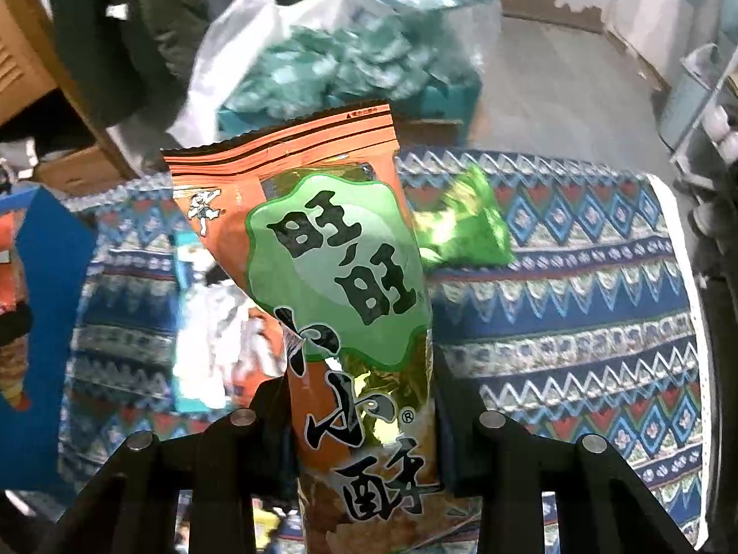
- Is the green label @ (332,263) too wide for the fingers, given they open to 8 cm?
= no
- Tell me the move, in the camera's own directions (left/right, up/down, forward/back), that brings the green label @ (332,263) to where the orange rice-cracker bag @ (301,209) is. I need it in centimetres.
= 0.9 to the left, 1.5 up, 0.7 forward
